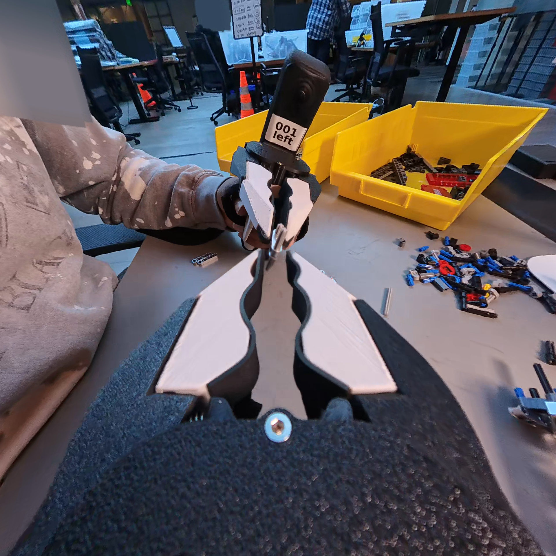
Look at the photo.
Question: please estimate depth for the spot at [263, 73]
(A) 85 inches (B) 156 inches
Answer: (A) 85 inches

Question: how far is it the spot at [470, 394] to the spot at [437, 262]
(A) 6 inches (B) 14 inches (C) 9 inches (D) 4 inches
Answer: (A) 6 inches

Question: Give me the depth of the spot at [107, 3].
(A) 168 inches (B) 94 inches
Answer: (A) 168 inches

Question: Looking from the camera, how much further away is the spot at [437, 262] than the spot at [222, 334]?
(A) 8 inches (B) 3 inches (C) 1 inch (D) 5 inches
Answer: (A) 8 inches

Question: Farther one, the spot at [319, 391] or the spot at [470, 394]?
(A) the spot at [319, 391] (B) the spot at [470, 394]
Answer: (B) the spot at [470, 394]

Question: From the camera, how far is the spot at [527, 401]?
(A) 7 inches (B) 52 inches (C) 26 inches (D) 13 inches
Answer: (A) 7 inches

